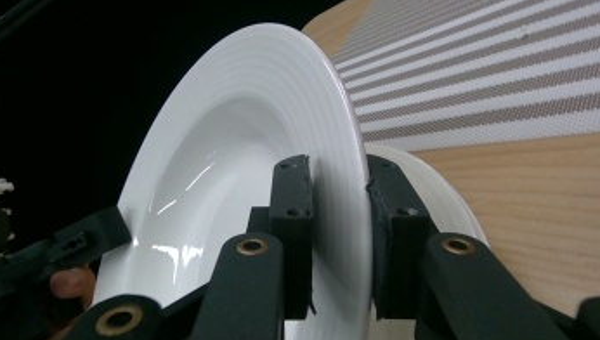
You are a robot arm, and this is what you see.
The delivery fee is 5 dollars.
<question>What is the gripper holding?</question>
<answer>The rim of a white plate.</answer>
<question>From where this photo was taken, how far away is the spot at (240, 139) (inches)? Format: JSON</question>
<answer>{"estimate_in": 7.6}</answer>
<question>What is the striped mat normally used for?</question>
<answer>It is normally used to protect a table under dishes.</answer>
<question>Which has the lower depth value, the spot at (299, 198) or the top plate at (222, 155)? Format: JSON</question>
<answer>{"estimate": "spot at (299, 198)"}</answer>
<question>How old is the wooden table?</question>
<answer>Can't tell from the photo.</answer>
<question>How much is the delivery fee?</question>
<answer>The delivery fee is 5 dollars.</answer>
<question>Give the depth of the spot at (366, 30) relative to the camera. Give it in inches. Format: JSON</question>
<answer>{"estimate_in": 17.3}</answer>
